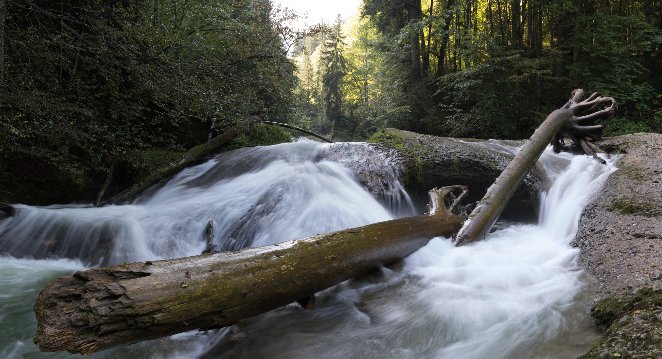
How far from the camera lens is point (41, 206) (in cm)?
594

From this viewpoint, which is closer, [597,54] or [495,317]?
[495,317]

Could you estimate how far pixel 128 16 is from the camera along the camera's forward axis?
17.3ft

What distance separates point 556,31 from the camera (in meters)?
16.4

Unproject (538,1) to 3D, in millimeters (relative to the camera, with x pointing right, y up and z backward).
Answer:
(9602, 8275, -13469)

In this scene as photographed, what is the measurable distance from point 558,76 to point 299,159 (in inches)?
530

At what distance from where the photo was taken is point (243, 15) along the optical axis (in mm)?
14703

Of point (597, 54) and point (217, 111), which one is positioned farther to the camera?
point (597, 54)

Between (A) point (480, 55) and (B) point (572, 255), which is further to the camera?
(A) point (480, 55)

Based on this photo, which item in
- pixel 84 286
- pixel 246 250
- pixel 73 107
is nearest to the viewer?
pixel 84 286

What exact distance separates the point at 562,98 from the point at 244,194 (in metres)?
15.7

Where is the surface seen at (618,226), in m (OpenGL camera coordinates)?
(3.50, -0.57, -3.54)

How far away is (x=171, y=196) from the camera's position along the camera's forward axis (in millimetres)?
6117

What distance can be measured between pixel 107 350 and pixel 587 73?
1772cm

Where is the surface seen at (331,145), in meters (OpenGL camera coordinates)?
(0.02, 0.93, -7.82)

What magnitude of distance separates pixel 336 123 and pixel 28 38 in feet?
85.1

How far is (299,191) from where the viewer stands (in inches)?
215

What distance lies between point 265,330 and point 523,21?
1868 cm

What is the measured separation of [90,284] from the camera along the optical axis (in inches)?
66.1

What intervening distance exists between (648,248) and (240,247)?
491 centimetres

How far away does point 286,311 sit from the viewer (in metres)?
2.91

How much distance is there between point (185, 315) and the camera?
6.03 feet

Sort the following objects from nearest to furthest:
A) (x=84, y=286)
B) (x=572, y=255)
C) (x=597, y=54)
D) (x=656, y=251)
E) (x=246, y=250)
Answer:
(x=84, y=286) < (x=246, y=250) < (x=656, y=251) < (x=572, y=255) < (x=597, y=54)
